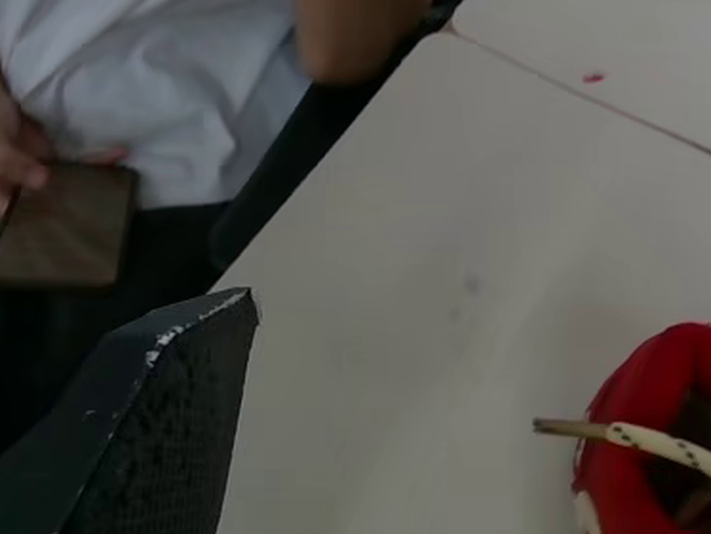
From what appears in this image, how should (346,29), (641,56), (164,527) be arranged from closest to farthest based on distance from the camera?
1. (164,527)
2. (641,56)
3. (346,29)

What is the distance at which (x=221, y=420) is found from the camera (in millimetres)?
89

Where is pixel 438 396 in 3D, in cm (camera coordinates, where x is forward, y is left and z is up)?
(23.0, -2.6, -4.0)

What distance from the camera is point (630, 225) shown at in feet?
0.81

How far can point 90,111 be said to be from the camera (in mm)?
559

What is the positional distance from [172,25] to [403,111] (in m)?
0.29

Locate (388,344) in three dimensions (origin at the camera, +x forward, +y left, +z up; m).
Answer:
(0.242, -0.011, -0.025)

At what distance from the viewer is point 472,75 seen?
29.3 centimetres

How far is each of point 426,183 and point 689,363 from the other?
12.3 centimetres

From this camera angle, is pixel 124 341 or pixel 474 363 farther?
pixel 474 363

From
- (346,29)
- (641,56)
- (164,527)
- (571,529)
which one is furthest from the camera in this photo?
(346,29)

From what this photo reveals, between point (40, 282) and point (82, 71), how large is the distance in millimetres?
154

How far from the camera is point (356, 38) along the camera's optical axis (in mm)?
428

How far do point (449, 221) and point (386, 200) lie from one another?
0.081 feet

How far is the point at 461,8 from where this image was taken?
12.30 inches

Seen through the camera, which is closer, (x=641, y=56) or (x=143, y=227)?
(x=641, y=56)

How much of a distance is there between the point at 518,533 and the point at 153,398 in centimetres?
16.0

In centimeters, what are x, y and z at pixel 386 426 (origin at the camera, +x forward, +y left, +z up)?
(22.8, -1.0, -4.8)

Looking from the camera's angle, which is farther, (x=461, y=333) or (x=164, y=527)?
(x=461, y=333)

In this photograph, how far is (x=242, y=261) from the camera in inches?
10.68

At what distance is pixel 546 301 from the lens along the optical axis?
0.24m

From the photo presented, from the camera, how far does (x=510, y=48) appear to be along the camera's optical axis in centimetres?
29.6

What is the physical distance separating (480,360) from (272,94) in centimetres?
35.2
